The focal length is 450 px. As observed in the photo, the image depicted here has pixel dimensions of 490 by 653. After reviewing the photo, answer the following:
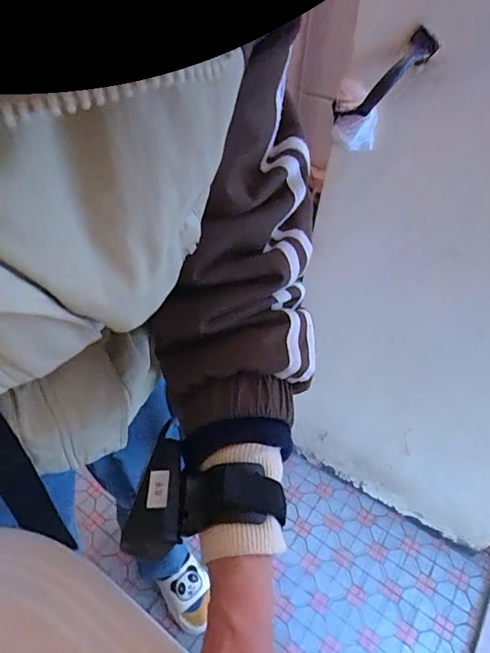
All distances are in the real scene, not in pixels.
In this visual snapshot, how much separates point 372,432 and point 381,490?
17.4cm

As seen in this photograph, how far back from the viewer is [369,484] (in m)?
1.179

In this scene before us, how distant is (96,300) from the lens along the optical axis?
199 millimetres

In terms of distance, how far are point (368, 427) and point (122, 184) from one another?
3.440ft

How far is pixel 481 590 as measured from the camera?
105.9 cm

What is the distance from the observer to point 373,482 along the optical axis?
3.835 ft

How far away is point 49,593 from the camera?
12.12 inches

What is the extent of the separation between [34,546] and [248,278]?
0.798 ft

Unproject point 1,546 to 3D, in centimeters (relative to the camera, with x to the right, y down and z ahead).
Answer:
(-17.0, 15.4, 31.3)

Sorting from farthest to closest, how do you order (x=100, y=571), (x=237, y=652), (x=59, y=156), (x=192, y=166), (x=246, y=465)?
1. (x=100, y=571)
2. (x=246, y=465)
3. (x=237, y=652)
4. (x=192, y=166)
5. (x=59, y=156)

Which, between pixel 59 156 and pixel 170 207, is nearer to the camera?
pixel 59 156

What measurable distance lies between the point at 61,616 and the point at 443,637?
1.022 m

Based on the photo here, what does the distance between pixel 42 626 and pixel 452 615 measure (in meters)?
1.058

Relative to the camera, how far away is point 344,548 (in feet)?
3.656

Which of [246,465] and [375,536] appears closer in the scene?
[246,465]

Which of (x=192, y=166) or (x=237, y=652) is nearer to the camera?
(x=192, y=166)

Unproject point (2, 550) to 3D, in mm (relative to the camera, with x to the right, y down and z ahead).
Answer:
(-169, 156, 312)

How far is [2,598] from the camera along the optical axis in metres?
0.300

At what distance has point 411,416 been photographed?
1.033 m

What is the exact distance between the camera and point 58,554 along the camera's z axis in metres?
0.319

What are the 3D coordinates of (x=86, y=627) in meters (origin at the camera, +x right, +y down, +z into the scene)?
(-0.107, 0.203, 0.301)

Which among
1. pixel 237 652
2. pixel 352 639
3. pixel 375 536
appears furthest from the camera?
pixel 375 536

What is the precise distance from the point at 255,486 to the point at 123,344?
0.574 ft
